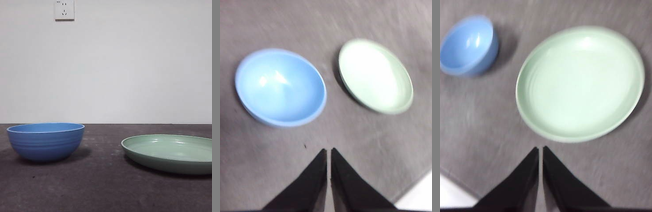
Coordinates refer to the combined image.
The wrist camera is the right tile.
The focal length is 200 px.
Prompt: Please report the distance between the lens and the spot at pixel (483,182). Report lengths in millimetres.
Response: About 332mm from the camera.

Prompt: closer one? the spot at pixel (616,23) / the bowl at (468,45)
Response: That would be the spot at pixel (616,23).

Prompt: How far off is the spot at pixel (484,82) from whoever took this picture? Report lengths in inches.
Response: The depth is 16.3in.

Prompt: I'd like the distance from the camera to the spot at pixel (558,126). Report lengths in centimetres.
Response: Approximately 32.0cm.

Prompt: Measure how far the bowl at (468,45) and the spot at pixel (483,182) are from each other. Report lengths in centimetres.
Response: 30.7cm

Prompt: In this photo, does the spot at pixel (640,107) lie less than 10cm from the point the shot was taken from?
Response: no

